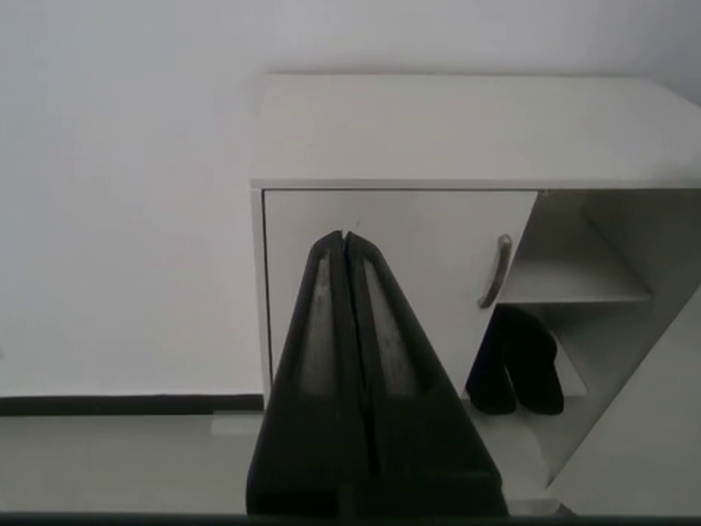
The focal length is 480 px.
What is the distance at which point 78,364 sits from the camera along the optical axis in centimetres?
92.0

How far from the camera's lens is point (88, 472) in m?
0.946

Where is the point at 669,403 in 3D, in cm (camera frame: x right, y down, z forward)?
(41.1, 18.3, 65.7)

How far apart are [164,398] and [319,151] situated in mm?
795

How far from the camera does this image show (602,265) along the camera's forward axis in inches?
27.75

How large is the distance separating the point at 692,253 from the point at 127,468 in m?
1.044

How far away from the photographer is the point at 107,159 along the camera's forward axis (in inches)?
25.68

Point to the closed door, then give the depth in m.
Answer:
[453, 234], 0.452 m

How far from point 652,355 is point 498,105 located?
37.3 centimetres

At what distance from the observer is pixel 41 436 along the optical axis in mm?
983

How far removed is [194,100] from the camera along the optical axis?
61.6 cm

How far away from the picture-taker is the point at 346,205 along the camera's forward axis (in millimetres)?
412

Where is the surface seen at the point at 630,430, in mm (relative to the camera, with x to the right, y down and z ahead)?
(393, 237, 711)

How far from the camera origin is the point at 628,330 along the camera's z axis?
0.701 m

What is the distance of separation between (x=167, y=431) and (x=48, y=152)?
0.660m

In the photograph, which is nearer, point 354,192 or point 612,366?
point 354,192

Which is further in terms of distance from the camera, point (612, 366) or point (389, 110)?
point (612, 366)

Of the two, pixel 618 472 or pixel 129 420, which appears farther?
pixel 129 420
